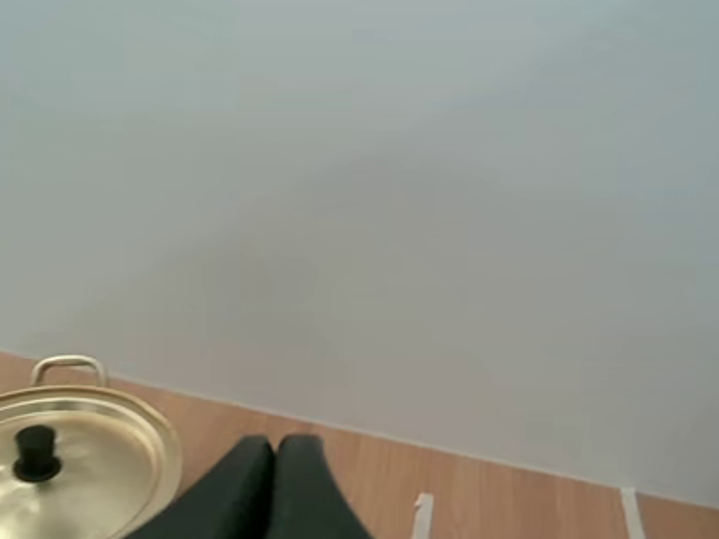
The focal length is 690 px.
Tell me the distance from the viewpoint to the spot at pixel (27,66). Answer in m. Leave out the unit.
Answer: 0.523
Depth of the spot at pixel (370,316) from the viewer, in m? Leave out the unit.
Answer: 0.554
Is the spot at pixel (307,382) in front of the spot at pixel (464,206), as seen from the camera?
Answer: no
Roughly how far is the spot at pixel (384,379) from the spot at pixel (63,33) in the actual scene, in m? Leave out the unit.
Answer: 0.363
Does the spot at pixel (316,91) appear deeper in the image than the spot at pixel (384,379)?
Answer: no
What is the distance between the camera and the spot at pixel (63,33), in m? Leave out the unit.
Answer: 0.506
